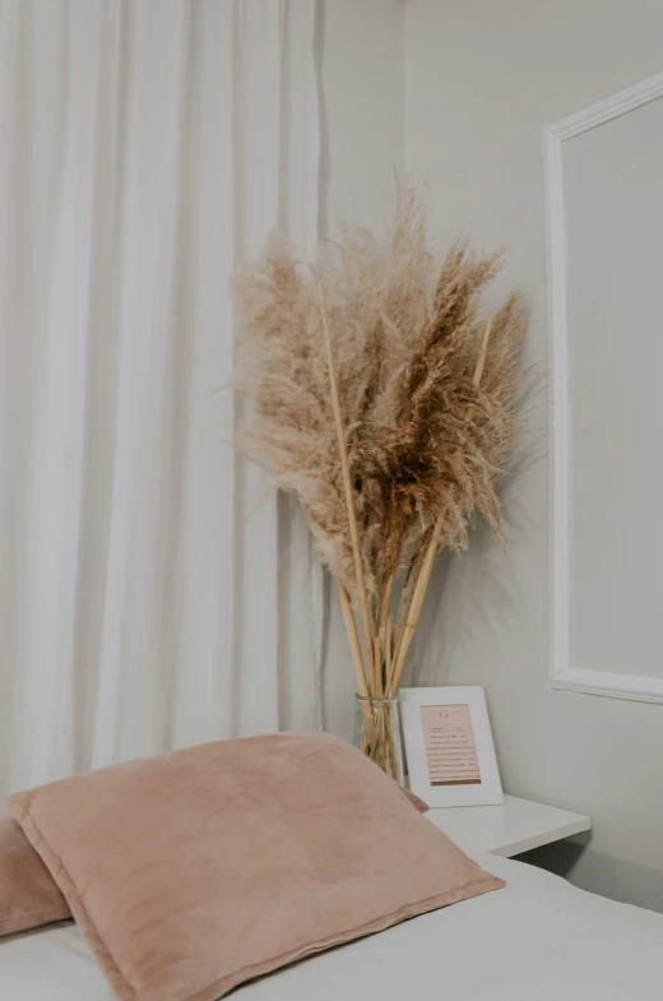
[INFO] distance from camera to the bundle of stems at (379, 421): 2.13 meters
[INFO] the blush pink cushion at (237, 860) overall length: 0.53 meters
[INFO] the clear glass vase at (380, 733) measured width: 0.08 meters
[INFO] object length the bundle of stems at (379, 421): 0.92 meters
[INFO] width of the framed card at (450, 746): 0.14 meters
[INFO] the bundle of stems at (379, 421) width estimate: 0.44 meters
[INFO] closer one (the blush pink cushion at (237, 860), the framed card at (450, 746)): the blush pink cushion
